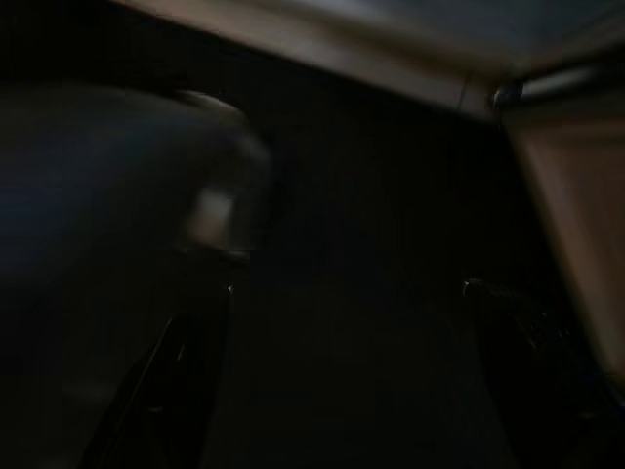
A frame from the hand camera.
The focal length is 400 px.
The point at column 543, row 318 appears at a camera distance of 3.2 inches.
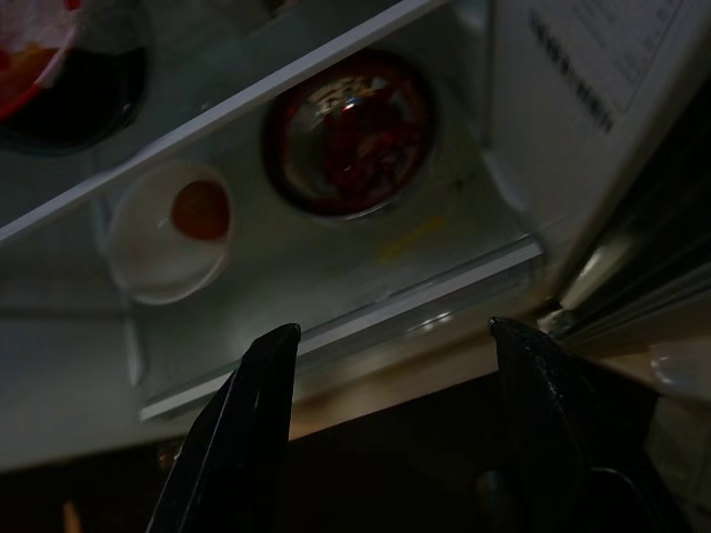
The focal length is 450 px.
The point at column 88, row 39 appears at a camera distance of 8.2 inches.
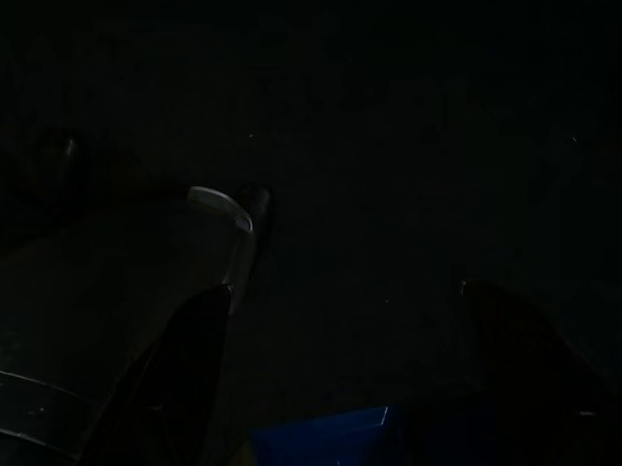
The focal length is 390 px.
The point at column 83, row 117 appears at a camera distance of 22.3 inches.
